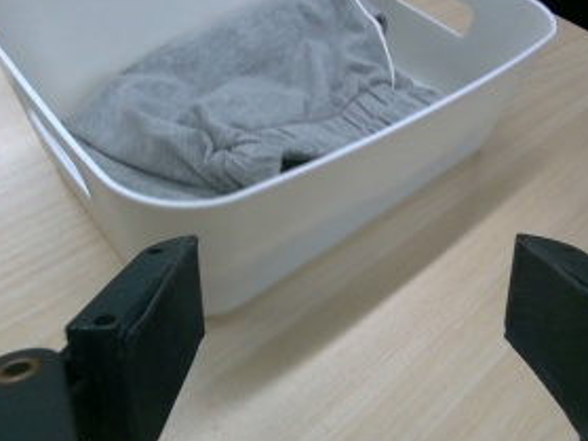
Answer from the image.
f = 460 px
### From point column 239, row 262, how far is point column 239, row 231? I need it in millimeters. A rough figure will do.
24 mm.

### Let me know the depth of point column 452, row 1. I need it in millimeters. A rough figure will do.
488 mm.

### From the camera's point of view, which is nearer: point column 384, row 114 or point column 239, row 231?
Point column 239, row 231.

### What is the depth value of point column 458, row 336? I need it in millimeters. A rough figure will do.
231 mm.

